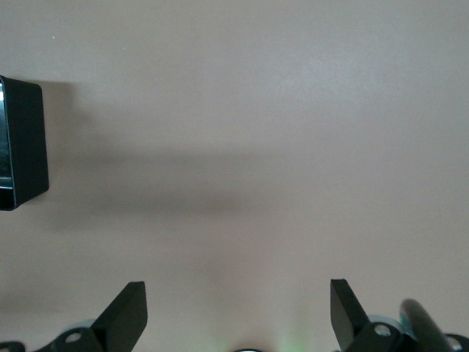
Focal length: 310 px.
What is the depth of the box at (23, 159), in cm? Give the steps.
Physical span: about 22.2 cm
Opposite edges: (23, 81), (23, 202)
Span in the image = 202 - 81 = 121 px
Depth = focal length * physical span / span in the image = 310 * 22.2 / 121 = 56.9 cm
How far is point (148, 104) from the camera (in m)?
0.62
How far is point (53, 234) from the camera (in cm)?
68.2
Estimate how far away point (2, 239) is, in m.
0.69
